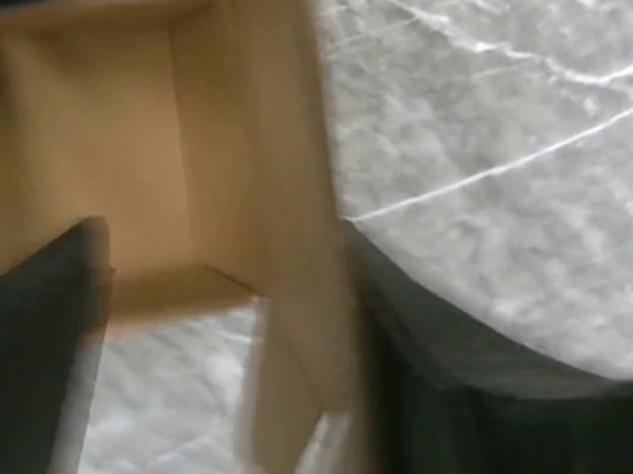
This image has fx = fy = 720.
Left or right: which way must the jaws travel to line up with the box at (163, 115)? Left
How far ahead of the fingertips is the box at (163, 115), measured along the gripper's pointing direction? About 12.2 centimeters
